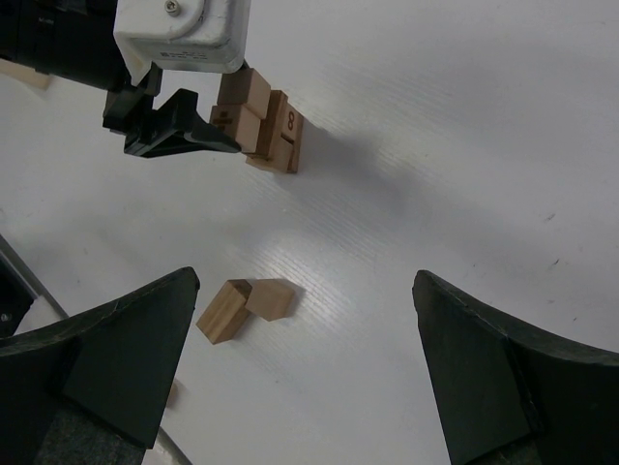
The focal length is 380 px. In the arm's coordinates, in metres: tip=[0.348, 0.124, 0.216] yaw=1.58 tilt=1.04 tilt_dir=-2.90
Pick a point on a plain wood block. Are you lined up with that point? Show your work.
Plain wood block: at (226, 314)
Where the gripper would land, going straight down: (400, 276)
Gap right in the image ~ -0.161 m
Gap up in the image ~ -0.036 m
Image right, in the arm's axes = (cos(yaw), sin(yaw)) = (cos(1.58), sin(1.58)) = (-0.009, 1.000)
Image up, in the arm's axes = (-sin(yaw), cos(yaw)) = (-1.000, -0.009)
Move = gap right * image right + gap up * image up = -0.161 * (-0.009, 1.000) + (-0.036) * (-1.000, -0.009) = (0.037, -0.161) m
Target = tip + move = (0.348, 0.124) + (0.037, -0.161) = (0.385, -0.037) m
Distance to move = sqrt(0.037**2 + (-0.161)**2) = 0.165 m
Lined up (within 0.02 m)? 0.165 >= 0.02, so no
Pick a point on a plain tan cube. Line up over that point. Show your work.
Plain tan cube: at (269, 300)
Where the gripper would land, going straight down: (400, 276)
Gap right in the image ~ -0.115 m
Gap up in the image ~ -0.022 m
Image right, in the arm's axes = (cos(yaw), sin(yaw)) = (cos(1.58), sin(1.58)) = (-0.009, 1.000)
Image up, in the arm's axes = (-sin(yaw), cos(yaw)) = (-1.000, -0.009)
Move = gap right * image right + gap up * image up = -0.115 * (-0.009, 1.000) + (-0.022) * (-1.000, -0.009) = (0.023, -0.115) m
Target = tip + move = (0.348, 0.124) + (0.023, -0.115) = (0.371, 0.009) m
Distance to move = sqrt(0.023**2 + (-0.115)**2) = 0.117 m
Lined up to begin with (within 0.02 m)? 0.117 >= 0.02, so no
